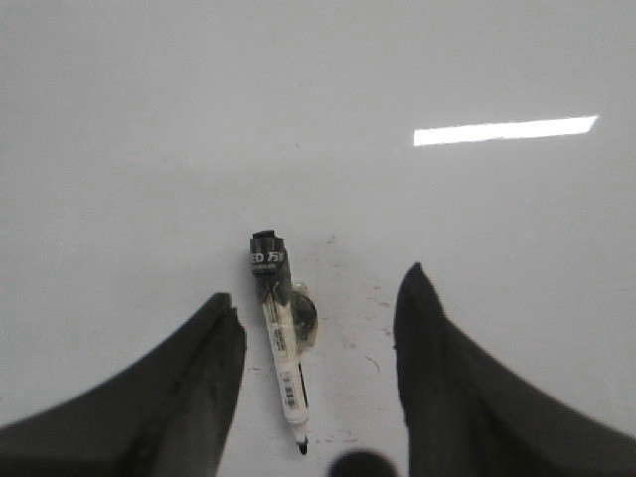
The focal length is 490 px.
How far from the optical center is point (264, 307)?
276 mm

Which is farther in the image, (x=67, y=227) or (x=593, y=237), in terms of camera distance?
(x=67, y=227)

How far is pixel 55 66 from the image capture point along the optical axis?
0.972 feet

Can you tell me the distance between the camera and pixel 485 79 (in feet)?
0.896

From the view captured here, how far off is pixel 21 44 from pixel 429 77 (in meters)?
0.244

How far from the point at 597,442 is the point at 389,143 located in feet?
0.753

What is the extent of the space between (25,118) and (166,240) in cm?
11.4

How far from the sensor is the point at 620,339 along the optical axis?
281mm

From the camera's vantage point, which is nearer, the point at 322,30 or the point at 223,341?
the point at 223,341

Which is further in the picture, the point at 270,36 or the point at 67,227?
the point at 67,227

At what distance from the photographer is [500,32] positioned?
0.884ft

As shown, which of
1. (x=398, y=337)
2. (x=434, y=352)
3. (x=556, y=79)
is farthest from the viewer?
(x=556, y=79)

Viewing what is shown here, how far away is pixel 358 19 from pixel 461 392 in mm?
240

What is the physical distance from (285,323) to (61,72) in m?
0.202

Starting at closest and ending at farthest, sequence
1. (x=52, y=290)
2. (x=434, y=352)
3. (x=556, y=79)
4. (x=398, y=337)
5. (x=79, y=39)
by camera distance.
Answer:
1. (x=434, y=352)
2. (x=398, y=337)
3. (x=556, y=79)
4. (x=79, y=39)
5. (x=52, y=290)

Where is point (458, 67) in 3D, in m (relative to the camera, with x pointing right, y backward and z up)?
(0.078, -0.274, 0.083)

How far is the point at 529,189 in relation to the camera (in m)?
0.277

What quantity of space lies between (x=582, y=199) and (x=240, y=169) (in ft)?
0.643

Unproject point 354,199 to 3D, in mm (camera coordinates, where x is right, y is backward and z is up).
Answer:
(21, -289, 10)

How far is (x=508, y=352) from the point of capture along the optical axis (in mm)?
290

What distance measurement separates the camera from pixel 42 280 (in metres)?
0.314

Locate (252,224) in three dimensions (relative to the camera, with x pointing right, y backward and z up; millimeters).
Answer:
(-40, -297, -5)

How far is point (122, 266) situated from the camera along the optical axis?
30.8 centimetres
